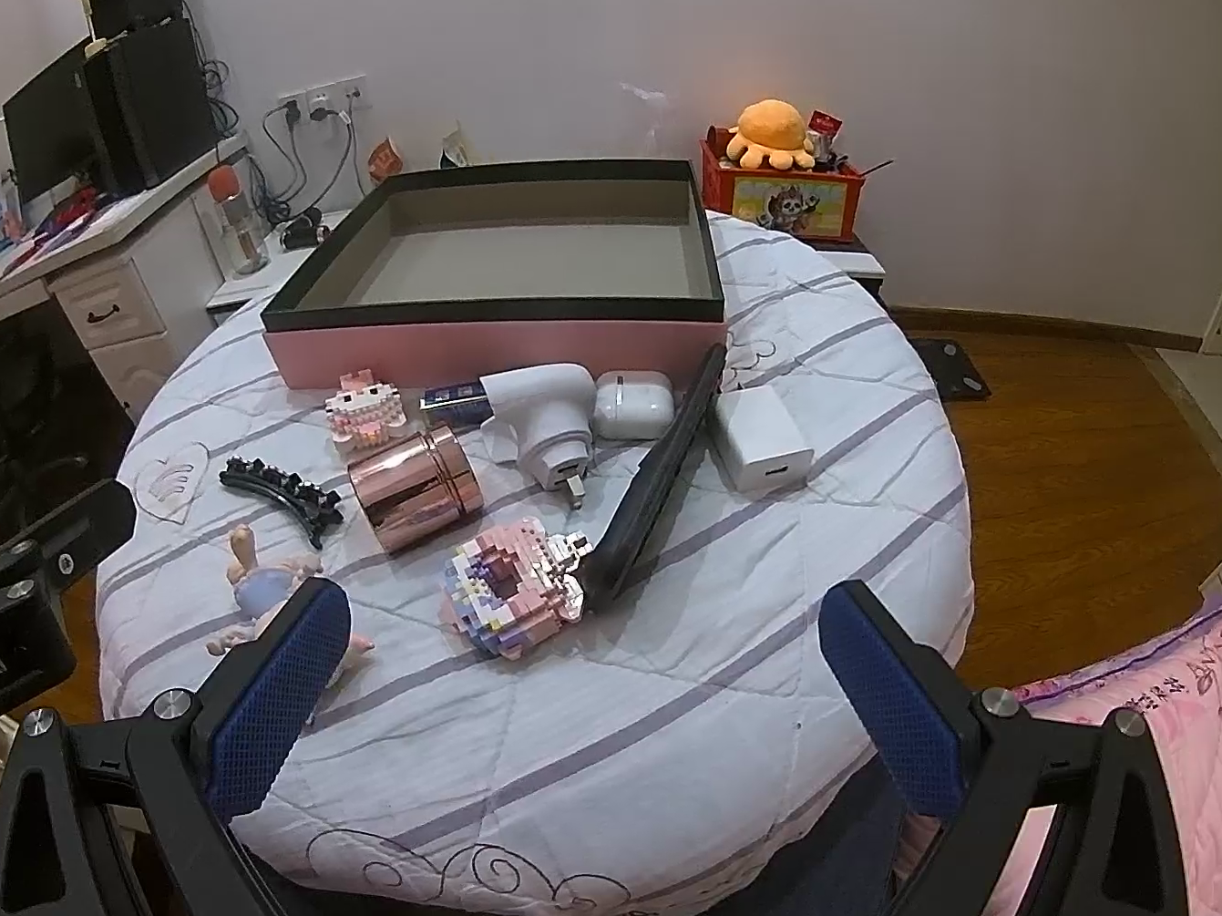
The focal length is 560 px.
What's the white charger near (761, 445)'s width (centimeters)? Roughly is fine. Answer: Close to 4cm.
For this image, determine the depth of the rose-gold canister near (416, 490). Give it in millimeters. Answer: It's roughly 236mm from the lens.
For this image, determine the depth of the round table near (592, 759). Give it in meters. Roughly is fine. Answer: 0.18m, roughly.
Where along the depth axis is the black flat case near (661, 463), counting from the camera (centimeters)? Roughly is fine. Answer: Its depth is about 23cm.
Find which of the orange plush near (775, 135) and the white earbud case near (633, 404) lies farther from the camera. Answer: Farther: the orange plush
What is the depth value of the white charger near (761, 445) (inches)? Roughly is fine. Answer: The depth is 10in.
